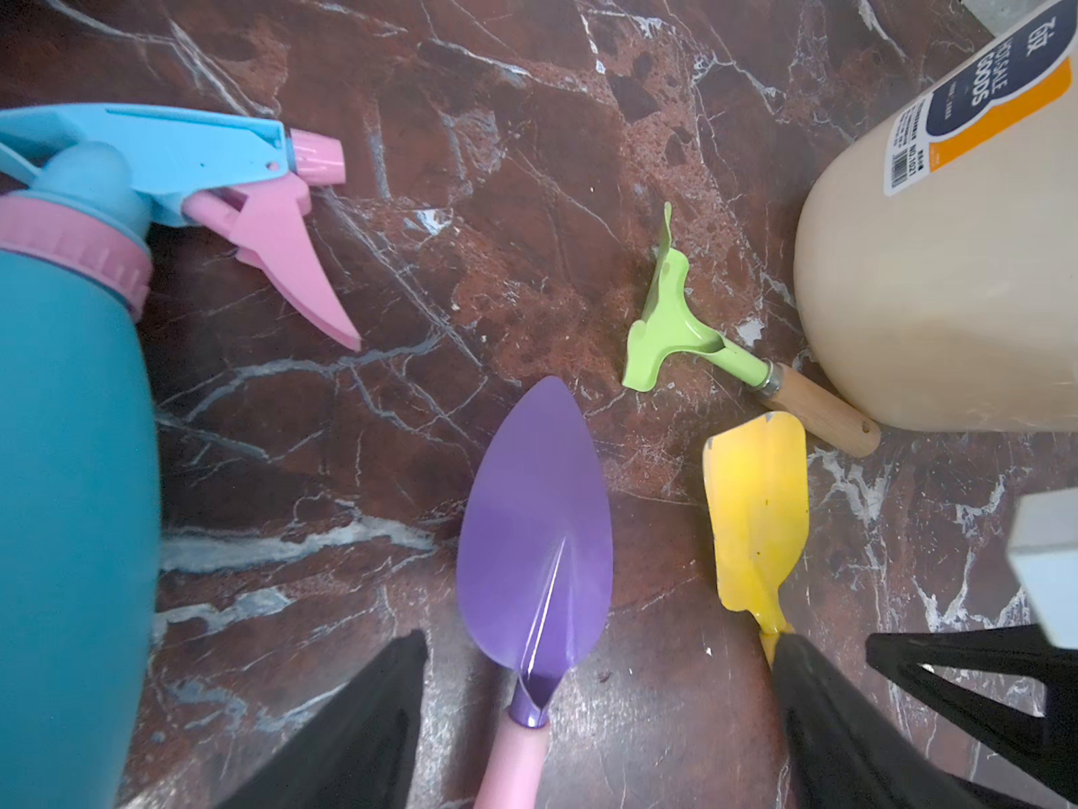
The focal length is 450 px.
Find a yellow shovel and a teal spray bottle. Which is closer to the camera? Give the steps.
Yellow shovel: pixel (754, 459), depth ≈ 22.5 cm
Teal spray bottle: pixel (116, 166), depth ≈ 12.1 cm
Comparison: 12.1 < 22.5
Answer: teal spray bottle
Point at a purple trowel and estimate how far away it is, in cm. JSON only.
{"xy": [533, 565], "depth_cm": 15.5}
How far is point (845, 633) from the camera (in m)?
0.266
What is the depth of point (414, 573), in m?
0.162
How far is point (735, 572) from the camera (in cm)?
22.2
